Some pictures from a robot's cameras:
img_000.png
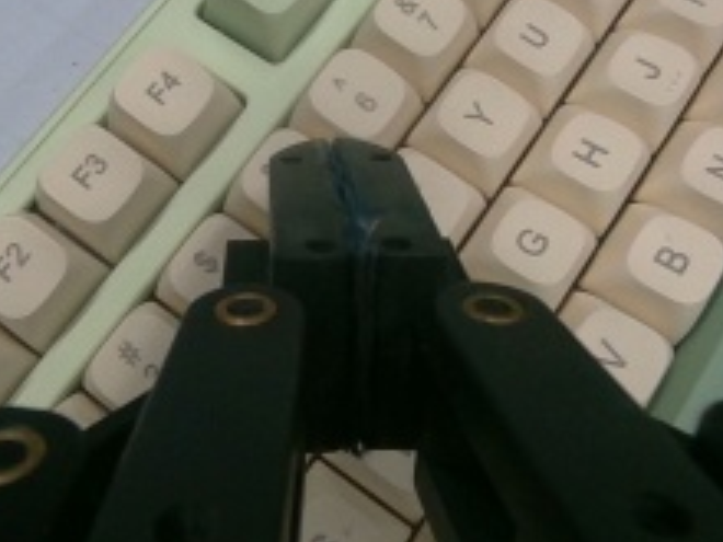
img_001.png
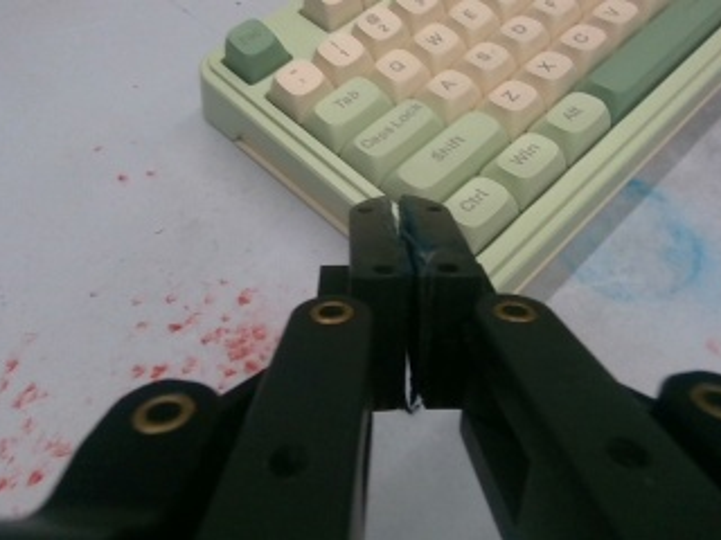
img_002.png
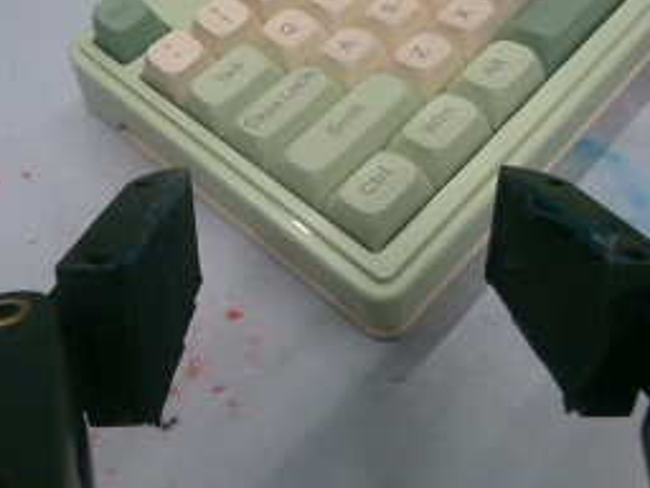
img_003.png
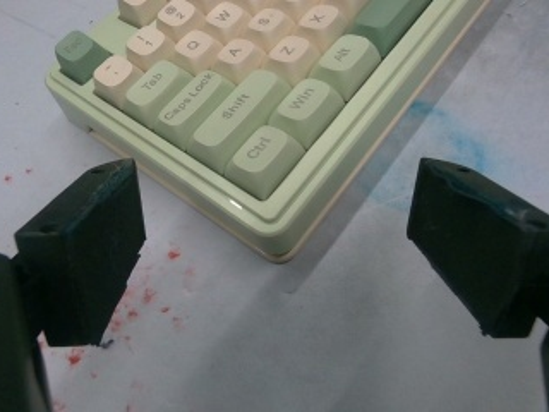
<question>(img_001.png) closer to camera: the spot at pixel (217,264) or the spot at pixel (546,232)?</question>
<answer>The spot at pixel (546,232).</answer>
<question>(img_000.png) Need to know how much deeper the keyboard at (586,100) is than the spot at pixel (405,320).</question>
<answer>About 4.1cm.</answer>
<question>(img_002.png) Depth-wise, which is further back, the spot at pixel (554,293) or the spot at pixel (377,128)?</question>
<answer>The spot at pixel (377,128).</answer>
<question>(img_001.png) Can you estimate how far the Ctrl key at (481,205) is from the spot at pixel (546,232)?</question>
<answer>About 2.2cm.</answer>
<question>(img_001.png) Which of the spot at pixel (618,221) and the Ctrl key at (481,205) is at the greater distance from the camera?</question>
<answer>The spot at pixel (618,221).</answer>
